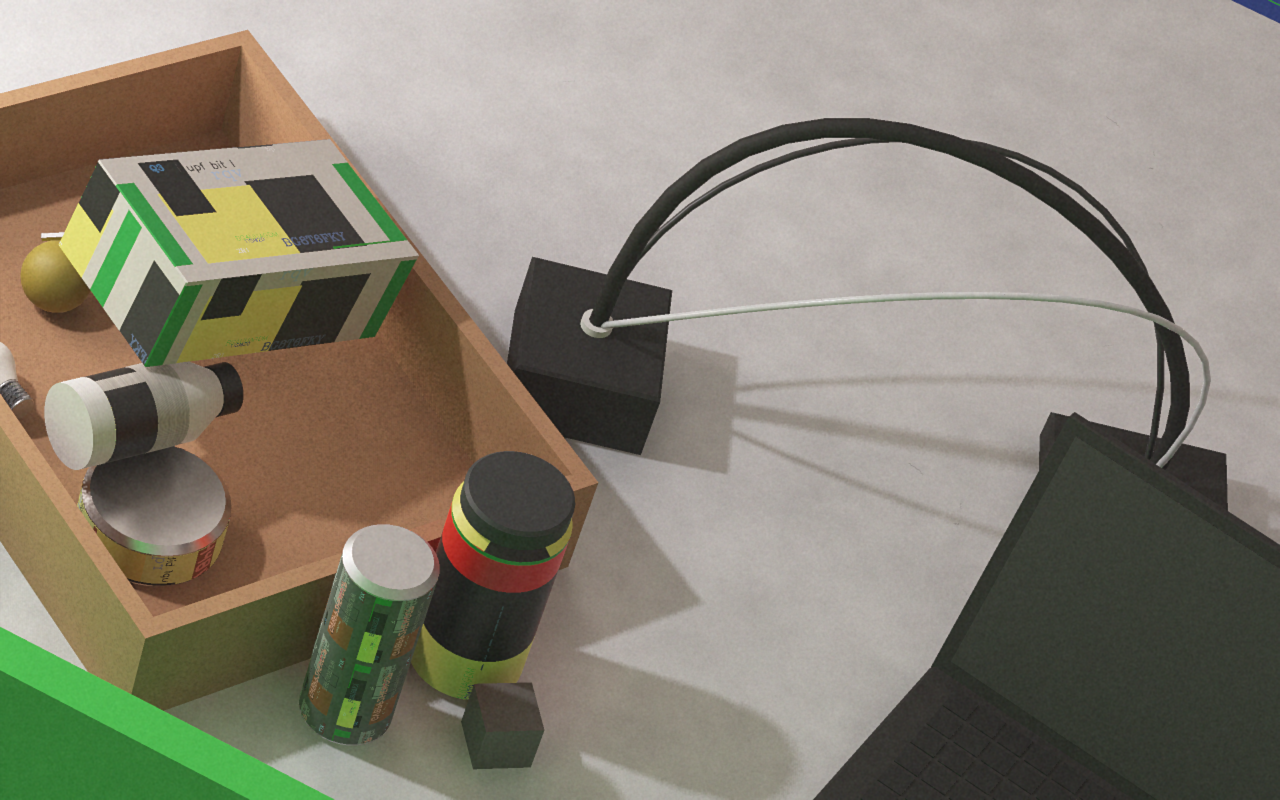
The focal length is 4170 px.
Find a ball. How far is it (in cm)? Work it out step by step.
Pixel: (52, 279)
Edges: (32, 250), (68, 310)
Size in pixels = sqrt((68 - 32)**2 + (310 - 250)**2) = 70 px
True size ~ 4.1 cm
Distance from the camera = focal length * true size / size in pixels = 4170 * 4.1 / 70 = 244.2 cm
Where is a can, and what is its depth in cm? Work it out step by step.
Pixel: (368, 634)
Edges: (322, 620), (414, 649)
Size in pixels = sqrt((414 - 322)**2 + (649 - 620)**2) = 96 px
True size ~ 5.2 cm
Distance from the camera = focal length * true size / size in pixels = 4170 * 5.2 / 96 = 225.9 cm
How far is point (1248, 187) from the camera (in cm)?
283.2
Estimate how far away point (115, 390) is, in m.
2.323
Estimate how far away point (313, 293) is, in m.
2.385
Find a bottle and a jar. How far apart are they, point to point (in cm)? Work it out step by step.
Bottle: at (137, 410), depth ~ 232.6 cm
Jar: at (494, 572), depth ~ 226.8 cm
Offset in the image plane ~ 21.9 cm
Depth offset = 232.6 - 226.8 = 5.8 cm
Total distance = sqrt(offset in the image plane**2 + depth offset**2) = sqrt(21.9**2 + 5.8**2) = 22.7 cm
